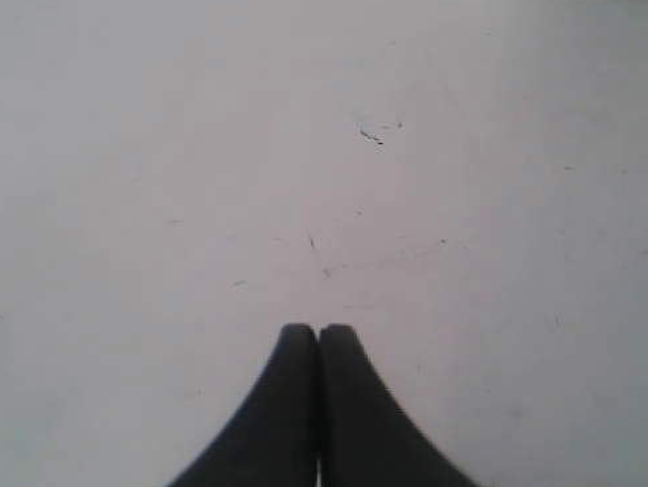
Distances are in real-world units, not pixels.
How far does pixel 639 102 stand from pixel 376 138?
132 mm

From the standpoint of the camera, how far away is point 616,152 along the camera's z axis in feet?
0.990

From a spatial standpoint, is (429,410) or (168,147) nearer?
(429,410)

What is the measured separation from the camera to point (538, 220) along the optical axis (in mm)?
278

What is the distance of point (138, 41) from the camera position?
14.44 inches

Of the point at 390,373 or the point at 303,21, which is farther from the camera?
the point at 303,21

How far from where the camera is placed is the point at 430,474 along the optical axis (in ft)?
0.242

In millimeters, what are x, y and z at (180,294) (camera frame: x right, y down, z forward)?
(-57, 20, 258)

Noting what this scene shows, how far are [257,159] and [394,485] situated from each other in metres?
0.244

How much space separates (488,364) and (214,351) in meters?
0.099

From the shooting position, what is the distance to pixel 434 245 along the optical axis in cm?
27.0

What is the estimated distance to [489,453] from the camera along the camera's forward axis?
0.716ft

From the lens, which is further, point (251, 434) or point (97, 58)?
point (97, 58)

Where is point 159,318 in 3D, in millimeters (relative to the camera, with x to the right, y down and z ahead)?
(-63, 29, 252)

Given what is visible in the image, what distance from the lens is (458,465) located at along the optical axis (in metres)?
0.216

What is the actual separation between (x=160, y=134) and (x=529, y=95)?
0.608 ft

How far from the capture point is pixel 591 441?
0.723ft

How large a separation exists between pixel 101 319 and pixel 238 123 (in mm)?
120

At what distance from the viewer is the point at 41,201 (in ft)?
0.954

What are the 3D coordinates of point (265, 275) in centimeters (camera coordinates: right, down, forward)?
(-2.4, 1.3, 26.3)

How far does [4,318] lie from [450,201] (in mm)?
187

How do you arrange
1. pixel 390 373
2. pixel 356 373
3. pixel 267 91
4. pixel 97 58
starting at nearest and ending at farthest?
1. pixel 356 373
2. pixel 390 373
3. pixel 267 91
4. pixel 97 58

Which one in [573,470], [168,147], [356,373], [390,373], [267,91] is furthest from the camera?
[267,91]
